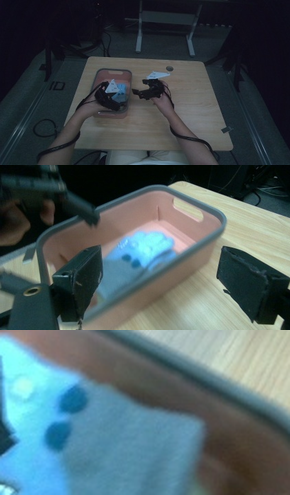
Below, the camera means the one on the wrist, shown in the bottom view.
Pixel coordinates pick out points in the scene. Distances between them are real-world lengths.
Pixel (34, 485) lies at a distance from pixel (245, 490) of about 12cm.
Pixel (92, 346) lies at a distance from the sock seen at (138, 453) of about 6cm.
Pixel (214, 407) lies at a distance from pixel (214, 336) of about 11cm.
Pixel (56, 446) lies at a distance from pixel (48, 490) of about 2cm.
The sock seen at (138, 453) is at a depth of 16cm.
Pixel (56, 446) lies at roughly 16cm from the camera.
